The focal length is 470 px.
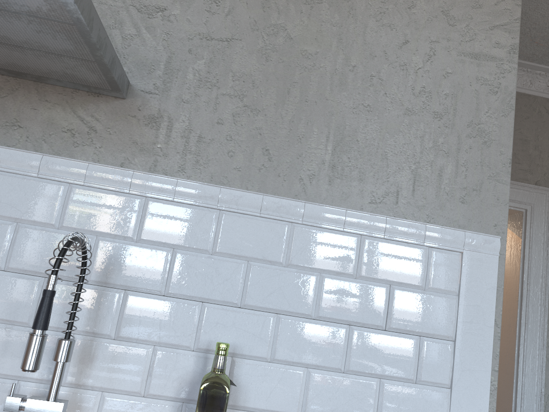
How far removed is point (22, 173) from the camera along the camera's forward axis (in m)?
1.18

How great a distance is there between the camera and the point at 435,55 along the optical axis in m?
1.45

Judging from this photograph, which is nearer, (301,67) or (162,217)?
(162,217)

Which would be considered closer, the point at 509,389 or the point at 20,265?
the point at 20,265

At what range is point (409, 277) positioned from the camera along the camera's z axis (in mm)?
1265

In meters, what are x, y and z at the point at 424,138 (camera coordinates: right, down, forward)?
(0.38, -0.20, 1.39)

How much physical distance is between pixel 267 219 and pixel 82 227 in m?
0.46

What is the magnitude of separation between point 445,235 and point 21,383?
3.65 feet

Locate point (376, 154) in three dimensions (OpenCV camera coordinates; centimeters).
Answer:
(23, -15, 136)

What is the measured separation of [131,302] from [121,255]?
0.12 meters

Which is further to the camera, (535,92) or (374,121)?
(535,92)

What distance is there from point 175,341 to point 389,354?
1.78 feet

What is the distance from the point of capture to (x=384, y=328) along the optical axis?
1.24m

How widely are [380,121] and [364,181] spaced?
0.62 ft

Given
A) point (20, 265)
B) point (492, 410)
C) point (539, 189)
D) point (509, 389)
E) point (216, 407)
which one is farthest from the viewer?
point (539, 189)

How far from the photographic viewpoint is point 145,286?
117cm

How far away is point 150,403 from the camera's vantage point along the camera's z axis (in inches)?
44.3

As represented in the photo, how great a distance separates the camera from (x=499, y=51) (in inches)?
58.4

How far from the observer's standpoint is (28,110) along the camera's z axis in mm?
1255

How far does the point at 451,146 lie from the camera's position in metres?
1.40

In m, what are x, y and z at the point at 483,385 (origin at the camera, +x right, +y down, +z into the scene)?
(0.49, 0.47, 1.24)

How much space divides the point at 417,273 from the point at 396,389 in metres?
0.30

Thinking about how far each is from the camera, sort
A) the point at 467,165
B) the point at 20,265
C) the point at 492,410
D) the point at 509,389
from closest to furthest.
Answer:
1. the point at 20,265
2. the point at 492,410
3. the point at 467,165
4. the point at 509,389
